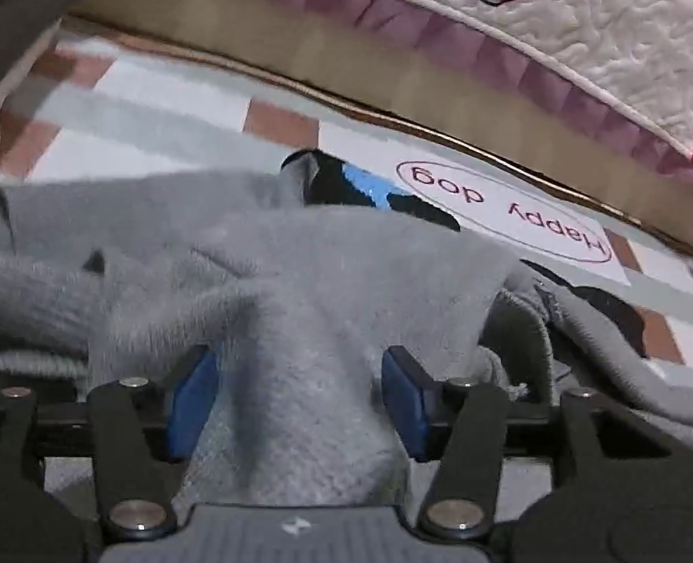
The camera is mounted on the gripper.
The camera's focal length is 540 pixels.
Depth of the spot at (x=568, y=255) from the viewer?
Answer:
52.7 cm
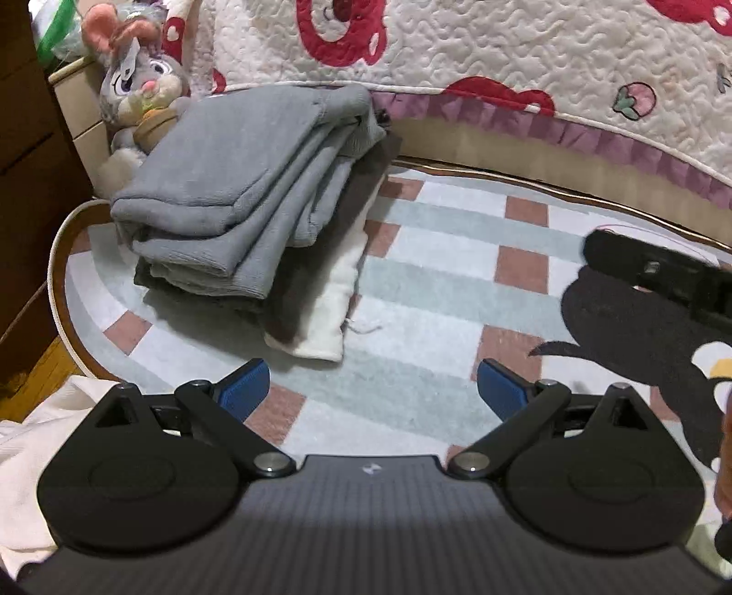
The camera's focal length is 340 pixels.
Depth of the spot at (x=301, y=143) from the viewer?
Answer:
30.1 cm
